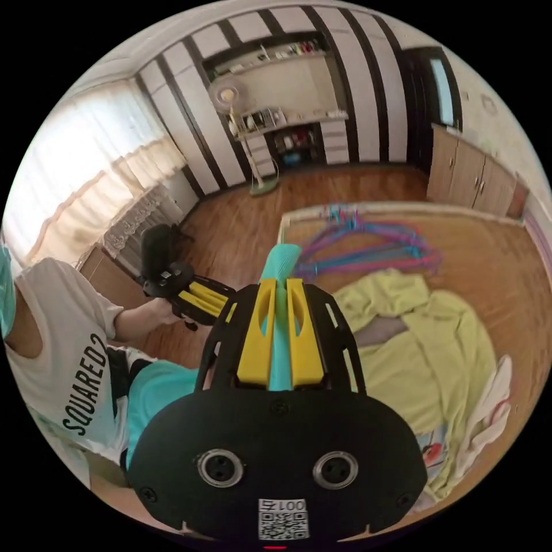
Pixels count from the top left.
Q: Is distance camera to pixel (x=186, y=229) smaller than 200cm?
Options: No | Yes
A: No
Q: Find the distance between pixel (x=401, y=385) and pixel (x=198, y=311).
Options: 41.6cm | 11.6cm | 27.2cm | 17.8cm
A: 41.6cm
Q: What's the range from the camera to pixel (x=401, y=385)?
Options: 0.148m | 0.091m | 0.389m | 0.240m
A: 0.240m
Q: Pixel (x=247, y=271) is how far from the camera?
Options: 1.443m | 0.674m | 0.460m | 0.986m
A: 1.443m
